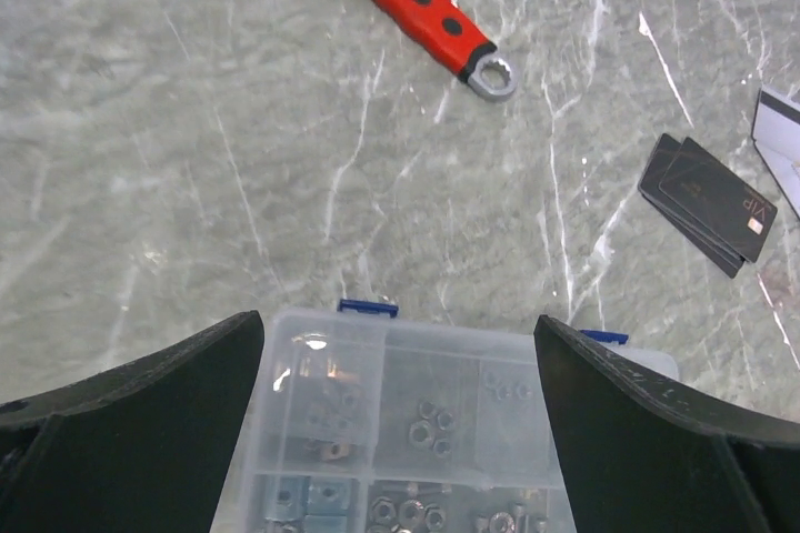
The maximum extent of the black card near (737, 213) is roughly 0.085 m.
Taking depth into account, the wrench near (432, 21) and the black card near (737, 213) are 0.245 m apart.
